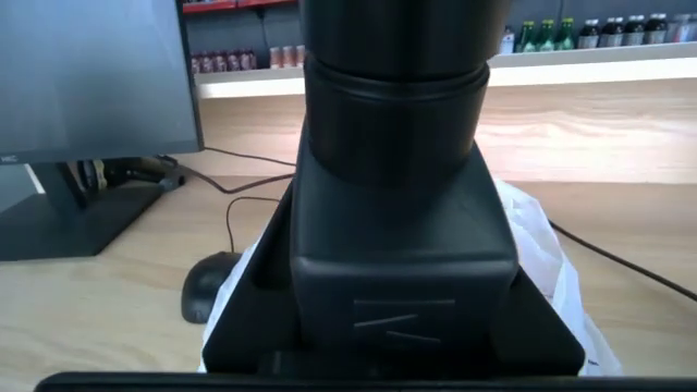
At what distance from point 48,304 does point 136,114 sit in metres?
0.239

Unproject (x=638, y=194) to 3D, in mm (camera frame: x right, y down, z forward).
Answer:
(393, -4, 476)

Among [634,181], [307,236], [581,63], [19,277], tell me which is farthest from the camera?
[634,181]

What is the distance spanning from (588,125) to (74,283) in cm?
68.4

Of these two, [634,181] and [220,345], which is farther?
[634,181]

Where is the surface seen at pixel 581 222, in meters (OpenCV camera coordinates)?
(0.285, 0.031, 0.431)

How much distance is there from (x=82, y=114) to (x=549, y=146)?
642mm

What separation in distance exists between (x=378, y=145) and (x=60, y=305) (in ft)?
1.525

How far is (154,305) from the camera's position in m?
0.369

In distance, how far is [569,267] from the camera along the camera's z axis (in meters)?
0.289

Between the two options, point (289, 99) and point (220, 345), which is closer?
point (220, 345)

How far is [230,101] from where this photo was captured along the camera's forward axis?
57.7cm

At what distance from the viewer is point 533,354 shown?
0.066 meters

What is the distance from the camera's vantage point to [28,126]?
474 mm

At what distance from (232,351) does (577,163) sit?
57.6 cm

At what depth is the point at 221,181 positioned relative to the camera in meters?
0.626

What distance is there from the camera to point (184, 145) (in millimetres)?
460

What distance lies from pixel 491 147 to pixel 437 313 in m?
0.519

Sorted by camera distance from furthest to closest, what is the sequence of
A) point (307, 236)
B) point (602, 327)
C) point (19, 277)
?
point (19, 277)
point (602, 327)
point (307, 236)

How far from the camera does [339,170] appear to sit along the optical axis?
6.9cm

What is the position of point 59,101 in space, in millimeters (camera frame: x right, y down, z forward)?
(-376, -125, 462)

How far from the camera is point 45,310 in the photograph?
377 mm

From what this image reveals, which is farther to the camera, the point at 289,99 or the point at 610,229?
the point at 289,99
